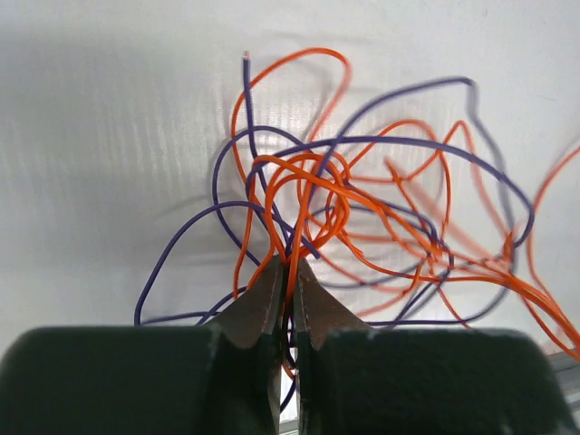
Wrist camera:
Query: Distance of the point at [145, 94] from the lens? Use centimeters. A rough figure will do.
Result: 13 cm
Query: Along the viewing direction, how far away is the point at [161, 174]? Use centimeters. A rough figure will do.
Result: 14 cm
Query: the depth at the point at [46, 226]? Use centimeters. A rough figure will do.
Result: 13 cm
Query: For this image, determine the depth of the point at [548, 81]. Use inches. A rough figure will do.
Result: 7 in
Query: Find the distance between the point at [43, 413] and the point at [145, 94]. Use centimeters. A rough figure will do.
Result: 12 cm
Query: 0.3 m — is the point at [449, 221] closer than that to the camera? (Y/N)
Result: Y
